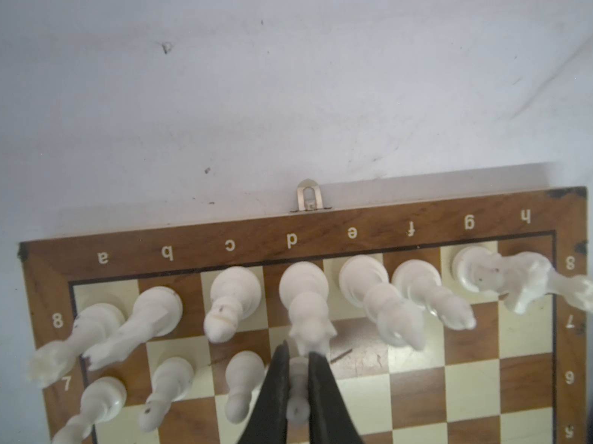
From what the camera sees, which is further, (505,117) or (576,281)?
(505,117)

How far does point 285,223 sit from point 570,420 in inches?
6.29

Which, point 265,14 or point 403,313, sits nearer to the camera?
point 403,313

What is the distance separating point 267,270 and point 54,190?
10.2 cm

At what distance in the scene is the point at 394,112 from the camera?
0.386ft

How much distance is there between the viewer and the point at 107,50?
0.362 ft

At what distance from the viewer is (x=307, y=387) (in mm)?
83

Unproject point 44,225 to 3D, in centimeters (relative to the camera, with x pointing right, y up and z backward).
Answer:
(-11.3, -0.1, -11.6)

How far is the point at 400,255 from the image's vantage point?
108 mm

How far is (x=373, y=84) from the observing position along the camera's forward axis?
11.6 centimetres

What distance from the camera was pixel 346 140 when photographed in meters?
0.118

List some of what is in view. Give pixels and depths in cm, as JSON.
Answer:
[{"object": "white pawn", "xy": [296, 407], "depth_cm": 7.9}, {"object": "board", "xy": [372, 227], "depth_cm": 10.7}]

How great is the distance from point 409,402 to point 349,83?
138 millimetres

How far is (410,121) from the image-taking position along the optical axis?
4.65 inches

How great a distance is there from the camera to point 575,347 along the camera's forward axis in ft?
0.380

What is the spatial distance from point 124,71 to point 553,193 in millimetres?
194

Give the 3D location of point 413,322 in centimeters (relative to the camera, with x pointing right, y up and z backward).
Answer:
(3.0, -2.4, -6.5)

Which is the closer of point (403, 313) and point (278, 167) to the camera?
point (403, 313)
